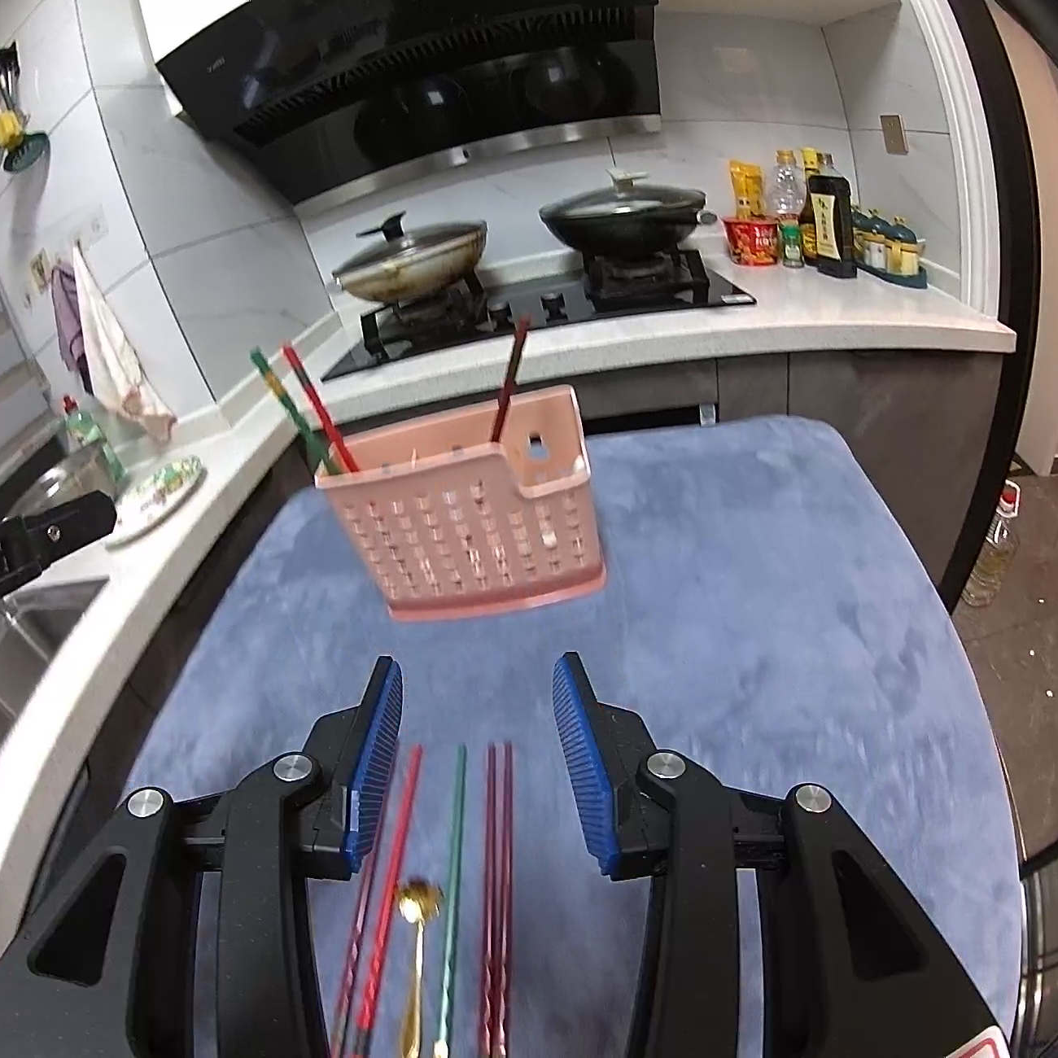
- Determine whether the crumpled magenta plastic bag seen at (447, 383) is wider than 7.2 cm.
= no crumpled magenta plastic bag in view
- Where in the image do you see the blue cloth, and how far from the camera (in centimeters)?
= (759, 587), 34.2 cm
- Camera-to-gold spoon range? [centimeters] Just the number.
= 23.2
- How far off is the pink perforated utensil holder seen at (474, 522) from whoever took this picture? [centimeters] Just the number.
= 34.9
